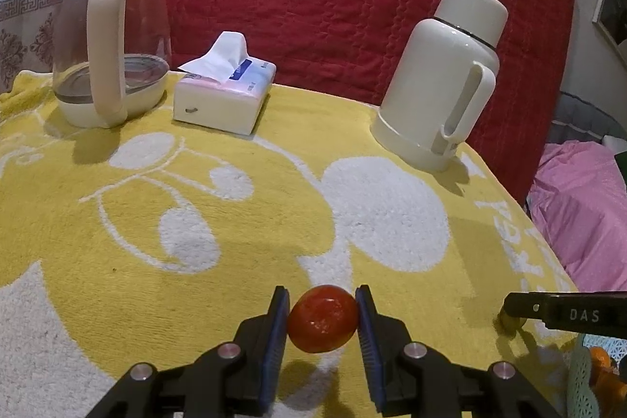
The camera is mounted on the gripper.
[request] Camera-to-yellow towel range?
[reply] 15.0 centimeters.
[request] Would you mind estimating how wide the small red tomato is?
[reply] 2.5 centimeters.
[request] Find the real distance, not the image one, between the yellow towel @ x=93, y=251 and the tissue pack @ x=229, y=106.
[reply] 19.0 centimeters.
